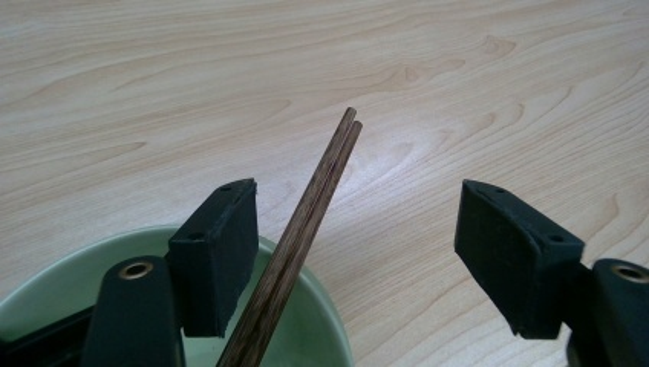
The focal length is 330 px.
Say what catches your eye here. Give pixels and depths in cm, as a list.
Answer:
- green bowl (322,321): 11.4 cm

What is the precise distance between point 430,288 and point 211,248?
161 mm

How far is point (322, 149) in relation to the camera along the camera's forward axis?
0.224 m

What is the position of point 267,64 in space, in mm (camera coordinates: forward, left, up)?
(249, 43, 89)

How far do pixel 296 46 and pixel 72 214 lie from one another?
189 mm

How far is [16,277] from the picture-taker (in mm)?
161

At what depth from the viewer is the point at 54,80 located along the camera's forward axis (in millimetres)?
212

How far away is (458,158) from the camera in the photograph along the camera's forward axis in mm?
241

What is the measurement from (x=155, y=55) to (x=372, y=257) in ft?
0.671

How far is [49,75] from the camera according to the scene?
213mm

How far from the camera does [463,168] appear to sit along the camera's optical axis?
237 millimetres

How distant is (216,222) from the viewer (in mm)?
73

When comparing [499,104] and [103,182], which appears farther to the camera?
[499,104]

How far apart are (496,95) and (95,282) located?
0.974 feet

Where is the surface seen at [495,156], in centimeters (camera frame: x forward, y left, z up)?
(24.7, -12.7, 2.0)

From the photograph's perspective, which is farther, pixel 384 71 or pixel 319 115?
pixel 384 71

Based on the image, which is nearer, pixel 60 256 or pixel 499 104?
pixel 60 256

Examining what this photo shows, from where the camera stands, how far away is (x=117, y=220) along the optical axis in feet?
0.595
